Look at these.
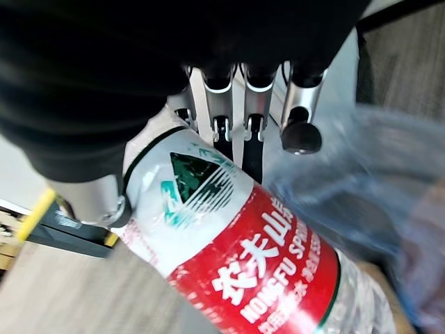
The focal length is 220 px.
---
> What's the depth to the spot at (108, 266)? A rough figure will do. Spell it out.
eighty-nine centimetres
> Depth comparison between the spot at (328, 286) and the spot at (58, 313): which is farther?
the spot at (58, 313)
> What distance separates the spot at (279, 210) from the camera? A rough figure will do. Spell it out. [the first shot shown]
nine centimetres
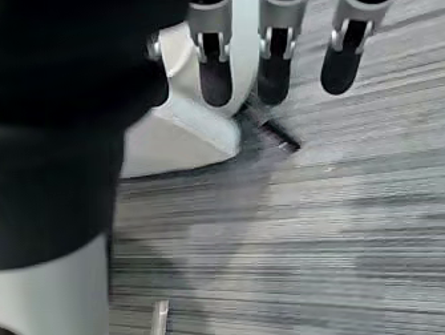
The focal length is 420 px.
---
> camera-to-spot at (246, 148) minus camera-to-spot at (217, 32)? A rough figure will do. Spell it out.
sixty centimetres
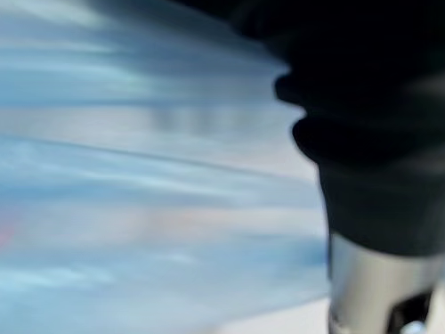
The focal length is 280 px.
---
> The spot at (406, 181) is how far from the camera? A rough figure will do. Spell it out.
eight centimetres
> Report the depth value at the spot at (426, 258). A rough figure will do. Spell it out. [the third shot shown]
twelve centimetres
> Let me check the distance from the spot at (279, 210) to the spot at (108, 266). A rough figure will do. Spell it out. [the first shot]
ninety-eight centimetres
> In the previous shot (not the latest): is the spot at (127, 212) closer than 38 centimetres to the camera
no
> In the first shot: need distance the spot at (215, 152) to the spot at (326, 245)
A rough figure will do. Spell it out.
six centimetres
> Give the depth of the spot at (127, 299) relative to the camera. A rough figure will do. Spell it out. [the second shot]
eighty centimetres
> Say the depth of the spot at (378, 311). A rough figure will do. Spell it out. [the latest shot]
fifteen centimetres
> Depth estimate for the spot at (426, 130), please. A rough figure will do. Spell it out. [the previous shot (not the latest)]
fifty-nine centimetres
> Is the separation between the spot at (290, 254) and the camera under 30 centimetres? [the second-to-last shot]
no
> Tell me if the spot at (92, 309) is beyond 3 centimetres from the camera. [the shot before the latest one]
yes
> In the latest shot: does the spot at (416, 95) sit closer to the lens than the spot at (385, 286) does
yes
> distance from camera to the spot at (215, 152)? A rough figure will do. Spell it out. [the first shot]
nine centimetres
